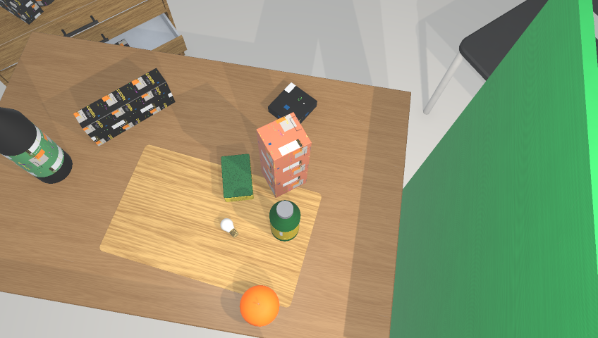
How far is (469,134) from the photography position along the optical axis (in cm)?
104.0

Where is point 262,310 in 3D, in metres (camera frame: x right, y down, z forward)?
(-0.064, 0.252, 0.808)

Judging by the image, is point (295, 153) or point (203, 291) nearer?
point (295, 153)

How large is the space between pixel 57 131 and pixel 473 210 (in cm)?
90.2

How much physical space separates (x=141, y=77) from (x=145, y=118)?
99 millimetres

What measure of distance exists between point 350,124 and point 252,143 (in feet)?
0.730

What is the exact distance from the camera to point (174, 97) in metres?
1.032

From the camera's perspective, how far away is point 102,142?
0.980m

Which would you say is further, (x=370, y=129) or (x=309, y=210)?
(x=370, y=129)

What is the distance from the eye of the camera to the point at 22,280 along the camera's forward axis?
34.58 inches

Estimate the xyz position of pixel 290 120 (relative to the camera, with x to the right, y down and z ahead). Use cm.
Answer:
(-1.5, -8.4, 78.5)

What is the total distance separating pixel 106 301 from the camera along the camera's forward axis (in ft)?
2.853

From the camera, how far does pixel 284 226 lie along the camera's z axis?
2.708 ft

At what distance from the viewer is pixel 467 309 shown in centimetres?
88.2

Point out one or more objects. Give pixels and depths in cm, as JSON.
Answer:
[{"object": "sponge", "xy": [237, 177], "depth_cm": 93.1}, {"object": "box", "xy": [284, 153], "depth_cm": 76.2}]

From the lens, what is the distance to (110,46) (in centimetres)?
107.5

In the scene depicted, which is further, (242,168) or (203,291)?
(242,168)

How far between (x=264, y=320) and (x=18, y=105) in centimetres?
72.3
